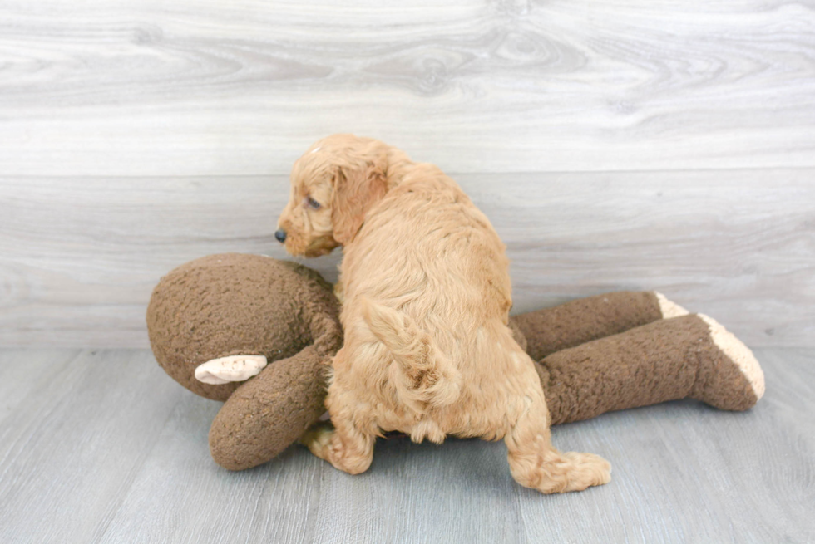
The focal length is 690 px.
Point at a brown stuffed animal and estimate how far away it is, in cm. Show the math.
Position in the image: (301, 332)
Endpoints: (151, 345), (758, 365)
Size in the image = sqrt((758 - 151)^2 + (365 - 345)^2) = 607 px
Real size ≈ 60.0 cm
Depth = focal length * real size / size in the image = 690 * 60.0 / 607 = 68.2 cm
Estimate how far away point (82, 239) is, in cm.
83.1
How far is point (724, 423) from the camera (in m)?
0.719
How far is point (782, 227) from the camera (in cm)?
81.6
